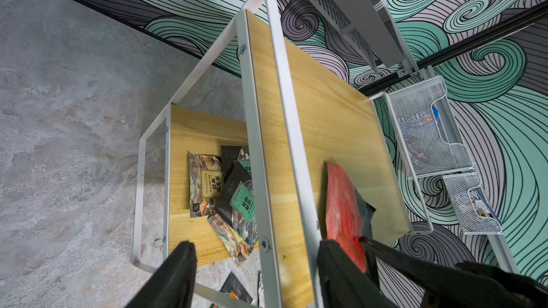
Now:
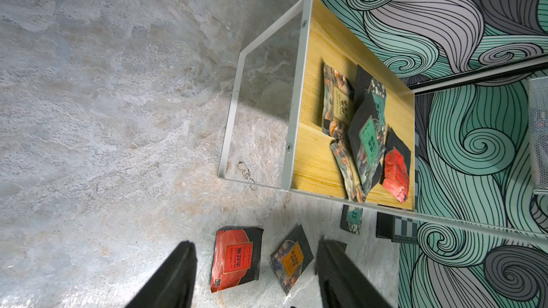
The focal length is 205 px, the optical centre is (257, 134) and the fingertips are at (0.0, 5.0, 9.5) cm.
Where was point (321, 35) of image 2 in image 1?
[185, 133]
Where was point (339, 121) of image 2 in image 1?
[210, 199]
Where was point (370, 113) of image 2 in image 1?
[239, 179]
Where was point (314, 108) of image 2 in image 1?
[185, 195]
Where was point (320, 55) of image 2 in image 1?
[187, 149]
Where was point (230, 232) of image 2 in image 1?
out of view
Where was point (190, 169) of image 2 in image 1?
[99, 268]
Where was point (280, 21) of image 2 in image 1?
[159, 118]
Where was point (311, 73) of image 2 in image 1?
[178, 168]
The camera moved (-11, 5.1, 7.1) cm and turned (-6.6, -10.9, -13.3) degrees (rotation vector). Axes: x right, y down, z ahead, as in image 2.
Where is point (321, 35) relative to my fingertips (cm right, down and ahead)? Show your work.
In image 1: (185, 133)
Lens distortion: small
With the camera's turn undone = (185, 133) rotated by (6.6, 10.9, 13.3) degrees = (230, 98)
Shift in x = 230 - 321 = -91 px
Pixels from centre = 230 - 257 = -27 px
Depth = (focal length × move right - pixels from centre × move ahead) / shift = (205 × (-11) - (-27) × 7.1) / (-91) = (-2255 - (-191.7)) / (-91) = -2063.3 / (-91) = 22.7 cm
Right of the camera ≈ 7.1 cm
Down from the camera ≈ -10.3 cm
From the fingertips = (right, down, depth) - fingertips = (7.1, -10.3, 22.7) - (0.0, 5.0, 9.5) = (7.1, -15.3, 13.2) cm
Is that point where the fingertips would close? no
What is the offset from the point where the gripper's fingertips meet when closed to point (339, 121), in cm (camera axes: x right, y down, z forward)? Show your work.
In image 1: (210, 199)
Lens distortion: small
With the camera's turn undone = (210, 199) rotated by (6.6, 10.9, 13.3) degrees = (240, 165)
Shift in x = 240 - 339 = -99 px
Pixels from centre = 240 - 257 = -17 px
Depth = (focal length × move right - pixels from centre × move ahead) / shift = (205 × (-11) - (-17) × 7.1) / (-99) = (-2255 - (-120.7)) / (-99) = -2134.3 / (-99) = 21.6 cm
Right of the camera ≈ 8.7 cm
Down from the camera ≈ -1.2 cm
From the fingertips = (right, down, depth) - fingertips = (8.7, -1.2, 21.6) - (0.0, 5.0, 9.5) = (8.7, -6.2, 12.1) cm
Is that point where the fingertips would close? no
